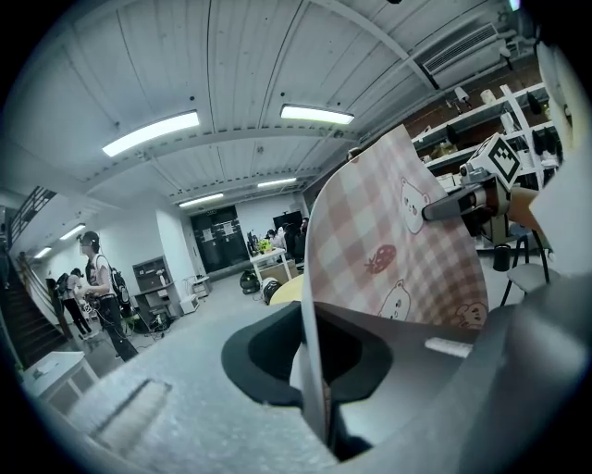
The distance between the camera and the point at (269, 212) comes out to 4.89 metres.
From the lens, the point at (260, 188) is about 4.46 metres away.
In camera coordinates, the point at (208, 221) has a depth of 4.45 metres.
The distance between the camera and the point at (218, 176) comes out to 3.10 metres.
The 3D distance between the point at (191, 296) and the point at (269, 212) comes to 3.49 metres.
